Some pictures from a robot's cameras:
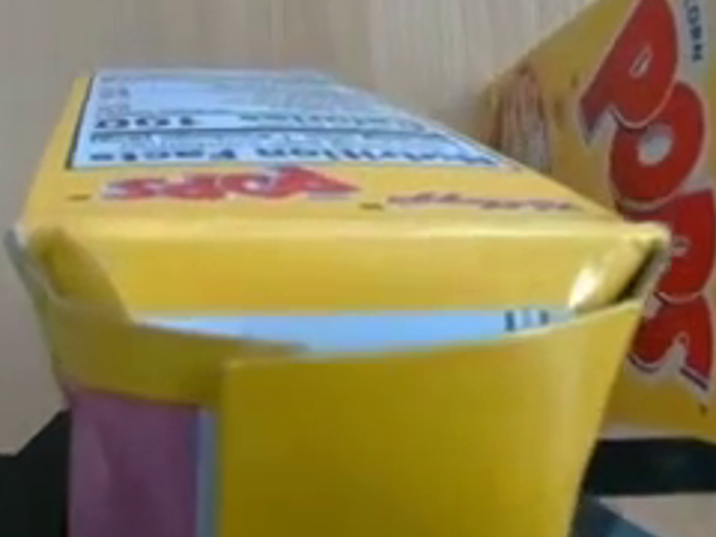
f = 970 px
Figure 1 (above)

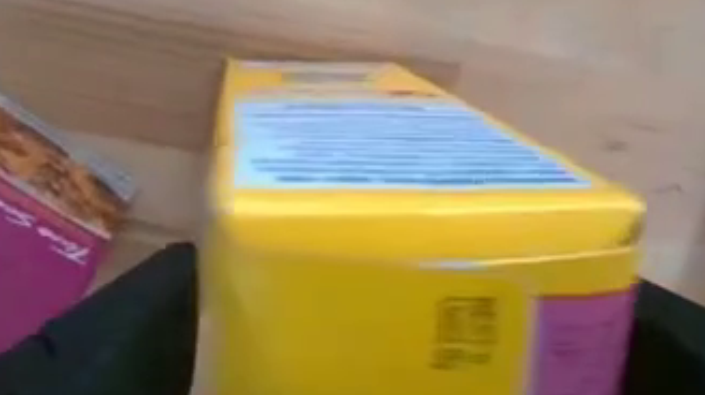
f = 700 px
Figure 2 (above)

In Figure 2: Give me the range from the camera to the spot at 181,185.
Roughly 18.1 cm
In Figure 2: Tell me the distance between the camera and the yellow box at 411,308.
Roughly 7.6 cm
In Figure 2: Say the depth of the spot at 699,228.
Roughly 20.9 cm
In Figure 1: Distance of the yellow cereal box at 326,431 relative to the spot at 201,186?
Roughly 2.1 cm
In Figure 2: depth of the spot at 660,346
Roughly 8.1 cm
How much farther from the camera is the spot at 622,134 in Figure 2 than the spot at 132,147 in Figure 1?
11.3 cm
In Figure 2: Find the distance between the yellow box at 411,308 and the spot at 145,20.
Roughly 12.1 cm
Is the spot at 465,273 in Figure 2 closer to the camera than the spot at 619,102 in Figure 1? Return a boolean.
True
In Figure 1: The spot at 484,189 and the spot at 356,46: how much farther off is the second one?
Roughly 15.7 cm
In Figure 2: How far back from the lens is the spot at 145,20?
Roughly 16.7 cm
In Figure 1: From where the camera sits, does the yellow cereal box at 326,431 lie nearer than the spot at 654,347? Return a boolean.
True
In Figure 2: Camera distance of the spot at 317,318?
Roughly 7.5 cm
